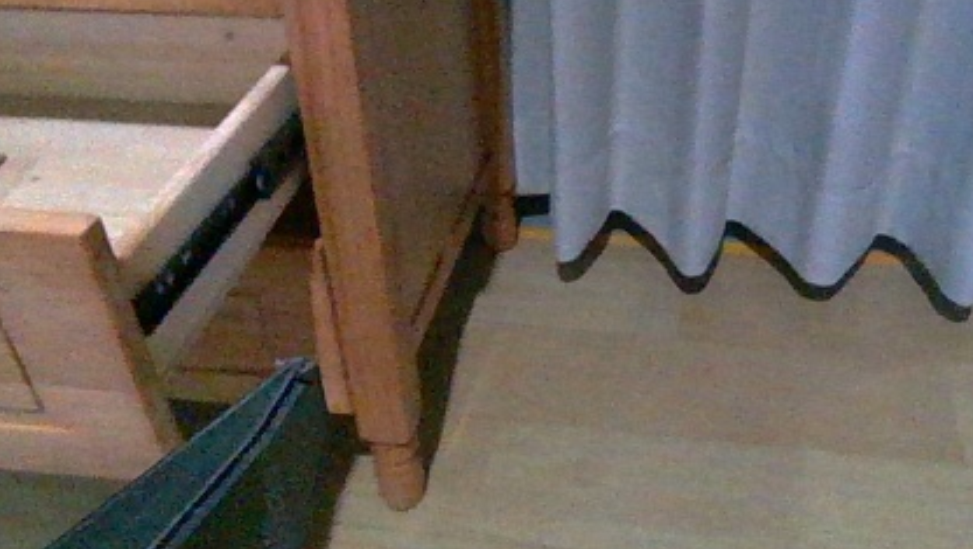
* **the drawer at (43, 302) left/right of gripper:** Left.
* **TCP advance needed to reach the drawer at (43, 302):** 21.6 cm.
